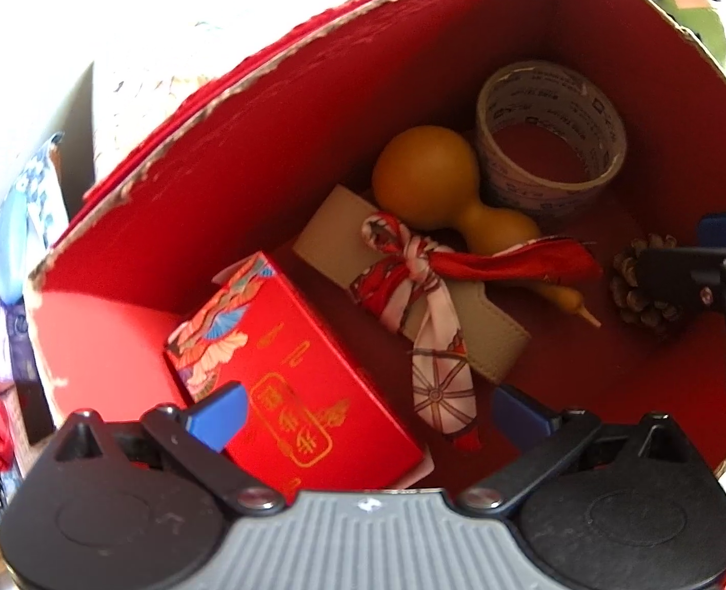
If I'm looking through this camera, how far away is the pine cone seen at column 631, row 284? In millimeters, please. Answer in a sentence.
Measured from the camera, the pine cone seen at column 631, row 284 is 154 mm away.
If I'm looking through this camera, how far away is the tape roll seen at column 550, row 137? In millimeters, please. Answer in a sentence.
Measured from the camera, the tape roll seen at column 550, row 137 is 193 mm away.
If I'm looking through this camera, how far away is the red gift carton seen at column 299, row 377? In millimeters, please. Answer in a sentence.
Measured from the camera, the red gift carton seen at column 299, row 377 is 162 mm away.
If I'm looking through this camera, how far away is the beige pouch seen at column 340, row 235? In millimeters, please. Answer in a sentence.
Measured from the camera, the beige pouch seen at column 340, row 235 is 181 mm away.
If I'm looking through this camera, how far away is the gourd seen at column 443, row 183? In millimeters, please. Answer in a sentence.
Measured from the camera, the gourd seen at column 443, row 183 is 162 mm away.
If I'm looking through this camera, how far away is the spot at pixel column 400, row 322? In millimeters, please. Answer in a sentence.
Measured from the camera, the spot at pixel column 400, row 322 is 172 mm away.
